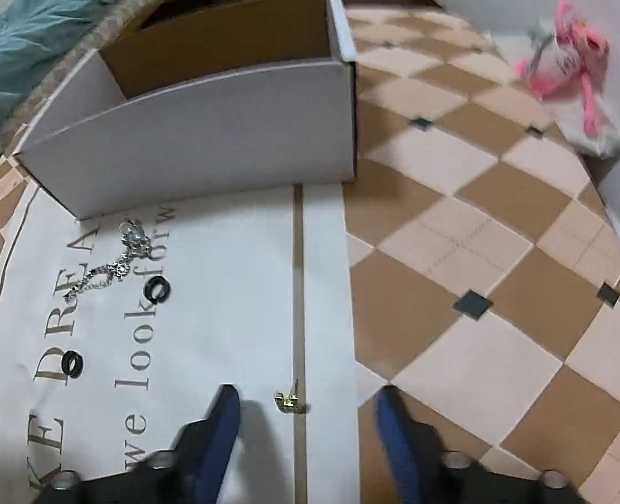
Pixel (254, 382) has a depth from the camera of 13 centimeters.
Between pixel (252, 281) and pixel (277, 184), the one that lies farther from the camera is pixel (277, 184).
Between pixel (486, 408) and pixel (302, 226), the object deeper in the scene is pixel (302, 226).
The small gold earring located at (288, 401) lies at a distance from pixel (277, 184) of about 11 centimeters.
